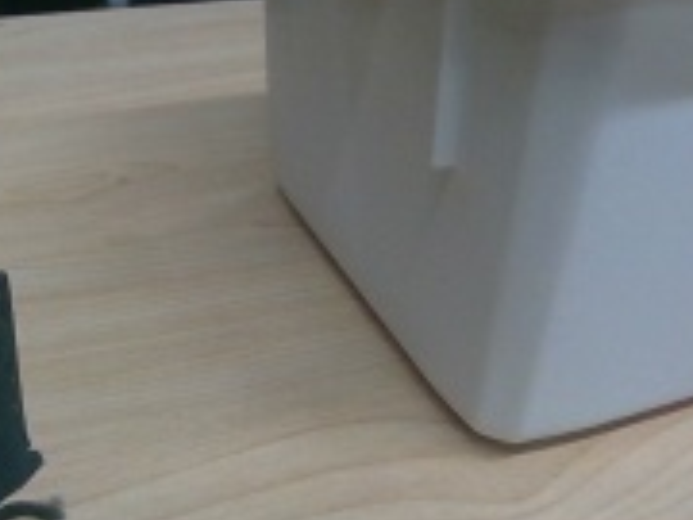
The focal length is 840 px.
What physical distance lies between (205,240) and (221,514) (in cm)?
11.5

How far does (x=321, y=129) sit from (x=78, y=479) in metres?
0.119

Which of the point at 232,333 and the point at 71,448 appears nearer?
the point at 71,448

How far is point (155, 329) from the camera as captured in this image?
0.237 metres

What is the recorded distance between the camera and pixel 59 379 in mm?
217

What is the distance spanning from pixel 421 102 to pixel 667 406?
0.352ft

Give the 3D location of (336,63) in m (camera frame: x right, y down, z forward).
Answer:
(-0.003, -0.052, 0.225)

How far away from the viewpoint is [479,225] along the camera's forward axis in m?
0.177

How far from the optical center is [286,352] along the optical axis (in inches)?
9.13

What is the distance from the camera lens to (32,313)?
0.786ft

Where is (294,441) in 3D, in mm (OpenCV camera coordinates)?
(-13, 44, 204)

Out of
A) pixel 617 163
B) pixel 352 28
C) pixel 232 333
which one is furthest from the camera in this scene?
pixel 232 333

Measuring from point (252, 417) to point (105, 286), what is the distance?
0.072 m

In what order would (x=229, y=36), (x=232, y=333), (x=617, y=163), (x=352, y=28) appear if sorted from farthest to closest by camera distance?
(x=229, y=36), (x=232, y=333), (x=352, y=28), (x=617, y=163)

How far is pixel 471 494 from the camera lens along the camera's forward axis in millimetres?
192

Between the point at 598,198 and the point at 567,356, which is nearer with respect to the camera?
the point at 598,198

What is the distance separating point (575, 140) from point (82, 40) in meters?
0.342

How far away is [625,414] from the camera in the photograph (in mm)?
211

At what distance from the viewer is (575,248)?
167 mm

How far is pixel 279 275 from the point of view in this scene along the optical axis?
263mm

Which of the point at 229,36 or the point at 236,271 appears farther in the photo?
the point at 229,36

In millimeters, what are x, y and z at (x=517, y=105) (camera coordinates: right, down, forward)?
(31, -28, 155)

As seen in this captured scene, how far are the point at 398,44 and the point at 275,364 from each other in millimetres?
91
